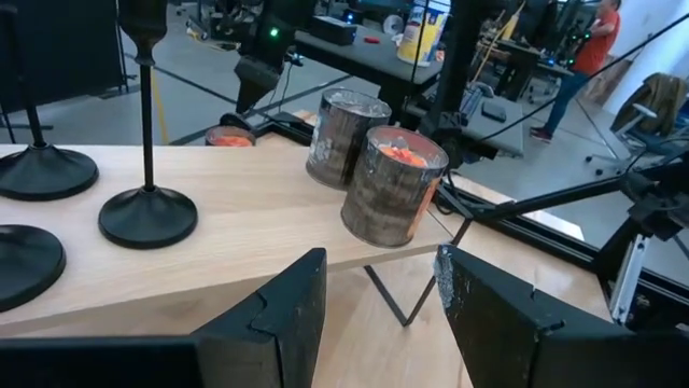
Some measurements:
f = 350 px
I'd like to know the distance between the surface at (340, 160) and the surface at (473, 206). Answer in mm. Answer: About 426 mm apart.
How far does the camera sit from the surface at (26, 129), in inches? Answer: The camera is 78.2 in from the surface at (26, 129).
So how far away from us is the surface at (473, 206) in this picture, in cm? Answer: I'd say 70.1 cm.
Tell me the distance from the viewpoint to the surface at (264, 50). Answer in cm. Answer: Estimated at 48.9 cm.
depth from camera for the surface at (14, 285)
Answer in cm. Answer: Close to 19.6 cm.
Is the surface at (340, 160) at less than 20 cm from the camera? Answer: No
